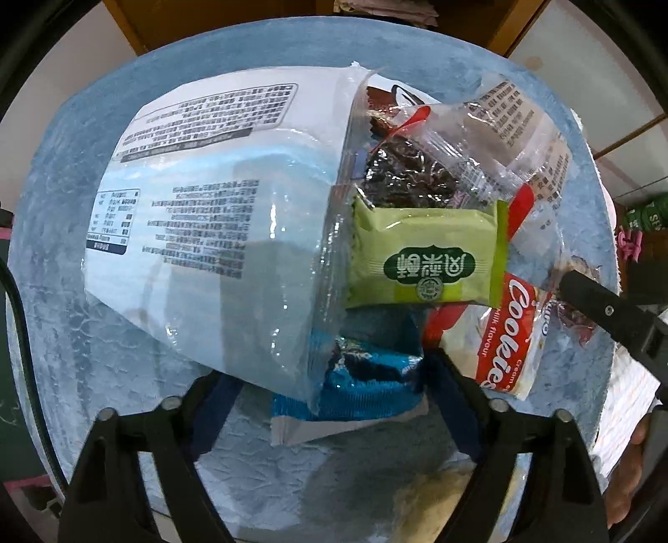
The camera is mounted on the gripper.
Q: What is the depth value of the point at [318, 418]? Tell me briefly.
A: The range from the camera to the point at [318, 418] is 81 millimetres.
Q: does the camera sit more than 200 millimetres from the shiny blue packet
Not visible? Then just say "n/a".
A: No
